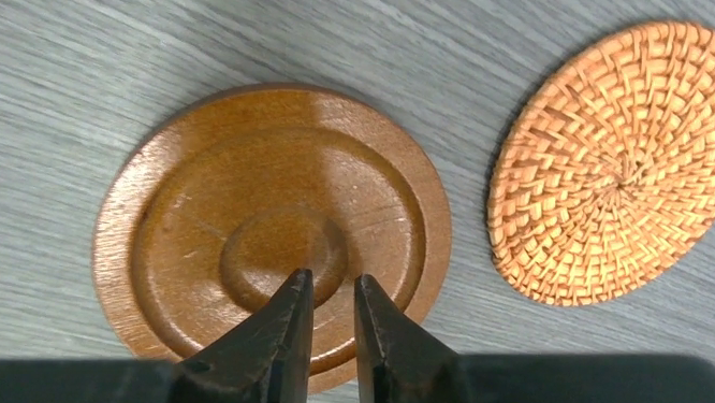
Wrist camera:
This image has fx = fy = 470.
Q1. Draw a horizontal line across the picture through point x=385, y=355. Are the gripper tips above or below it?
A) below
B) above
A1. B

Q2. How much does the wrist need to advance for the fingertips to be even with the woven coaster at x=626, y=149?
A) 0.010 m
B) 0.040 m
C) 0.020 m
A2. B

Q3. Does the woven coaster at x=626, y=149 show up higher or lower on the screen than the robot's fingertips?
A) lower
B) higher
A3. B

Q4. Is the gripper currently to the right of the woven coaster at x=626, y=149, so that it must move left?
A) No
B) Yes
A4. A

